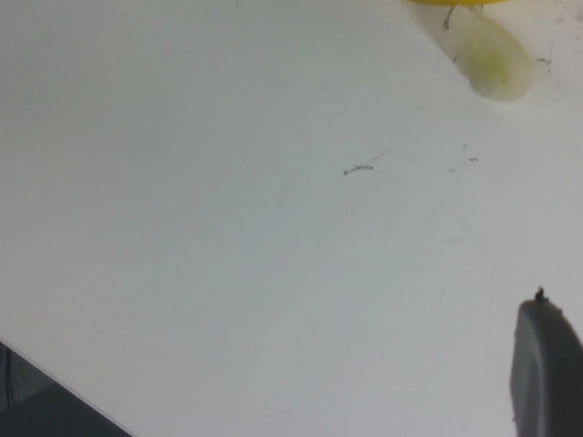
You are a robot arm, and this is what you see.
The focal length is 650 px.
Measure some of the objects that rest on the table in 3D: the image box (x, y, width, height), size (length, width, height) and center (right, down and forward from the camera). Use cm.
1. white dumpling: [452, 9, 83, 92], [5.2, 2.9, 2.3], [10.9, -8.8, 35.3] cm

